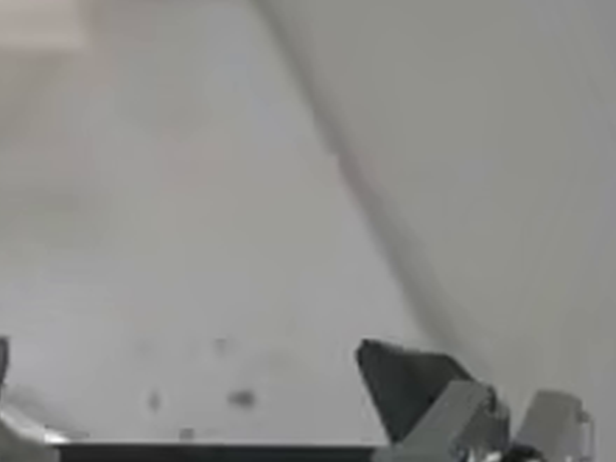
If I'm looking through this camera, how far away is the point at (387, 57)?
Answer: 60.2cm.
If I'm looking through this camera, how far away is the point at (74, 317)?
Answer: 40.5cm.
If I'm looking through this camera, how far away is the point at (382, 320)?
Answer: 51.5cm.
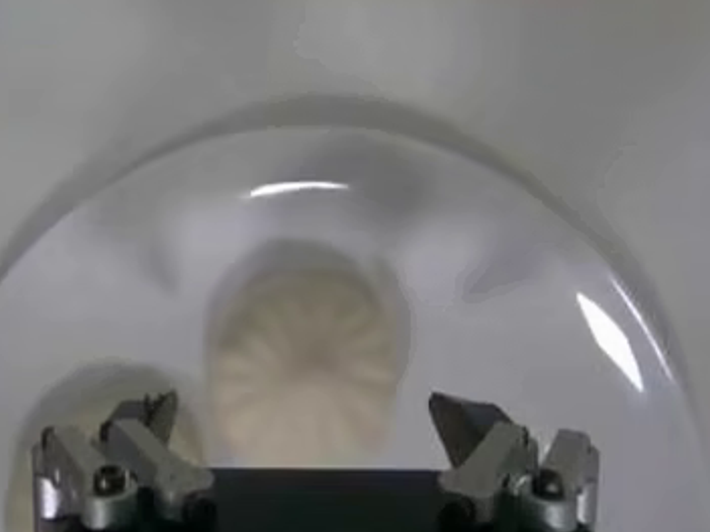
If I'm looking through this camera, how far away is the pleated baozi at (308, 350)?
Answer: 28.9cm.
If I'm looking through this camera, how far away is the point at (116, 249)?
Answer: 26.7cm.
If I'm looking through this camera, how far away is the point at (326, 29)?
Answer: 30.5cm.
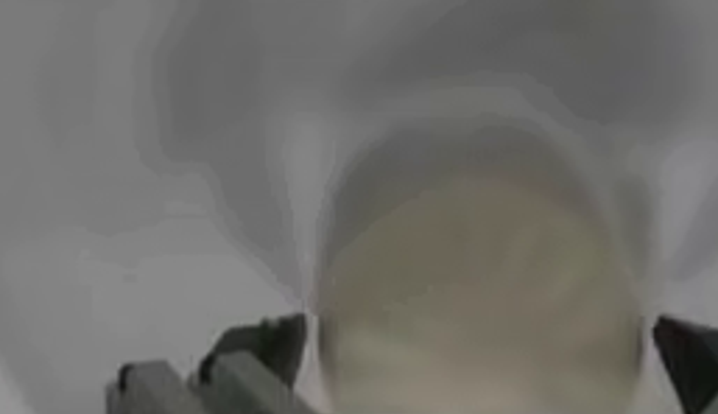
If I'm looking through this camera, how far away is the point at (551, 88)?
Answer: 23.9cm.
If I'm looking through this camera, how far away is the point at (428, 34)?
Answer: 23.6cm.
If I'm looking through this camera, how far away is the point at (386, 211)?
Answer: 24.3cm.
